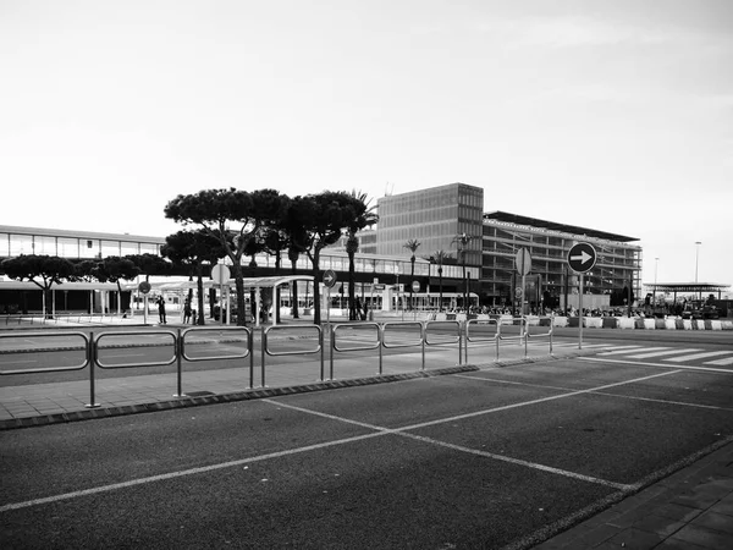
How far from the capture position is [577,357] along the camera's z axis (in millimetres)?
16359

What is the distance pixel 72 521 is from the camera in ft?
13.5

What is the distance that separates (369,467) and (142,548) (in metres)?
2.32

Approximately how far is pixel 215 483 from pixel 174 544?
124 cm

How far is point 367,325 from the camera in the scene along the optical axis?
38.8 ft

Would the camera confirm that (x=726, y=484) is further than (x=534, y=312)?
No

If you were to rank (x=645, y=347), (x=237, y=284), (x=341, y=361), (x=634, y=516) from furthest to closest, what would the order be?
(x=237, y=284)
(x=645, y=347)
(x=341, y=361)
(x=634, y=516)

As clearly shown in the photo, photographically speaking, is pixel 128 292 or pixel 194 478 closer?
pixel 194 478

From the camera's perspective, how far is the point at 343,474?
5223 millimetres

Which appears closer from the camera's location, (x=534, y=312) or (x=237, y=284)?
(x=237, y=284)

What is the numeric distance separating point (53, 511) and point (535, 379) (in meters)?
9.43

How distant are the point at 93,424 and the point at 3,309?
62680 millimetres

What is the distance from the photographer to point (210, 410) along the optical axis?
27.4ft

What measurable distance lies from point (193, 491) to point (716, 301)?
86.8 metres

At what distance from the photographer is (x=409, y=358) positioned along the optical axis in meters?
15.2

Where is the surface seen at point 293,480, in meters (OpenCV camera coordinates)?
(-0.65, 1.83, 5.04)

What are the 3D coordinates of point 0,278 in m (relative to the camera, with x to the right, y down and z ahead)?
(-41.03, 0.34, 63.66)

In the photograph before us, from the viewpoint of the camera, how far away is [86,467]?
17.9ft

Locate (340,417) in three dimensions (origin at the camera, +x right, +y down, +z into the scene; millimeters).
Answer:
(-362, 1963, 7832)

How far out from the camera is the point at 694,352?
18234 mm

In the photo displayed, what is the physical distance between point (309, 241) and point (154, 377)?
1251 inches

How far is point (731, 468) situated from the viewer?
5.21 m

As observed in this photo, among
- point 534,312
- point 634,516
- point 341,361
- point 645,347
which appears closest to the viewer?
point 634,516
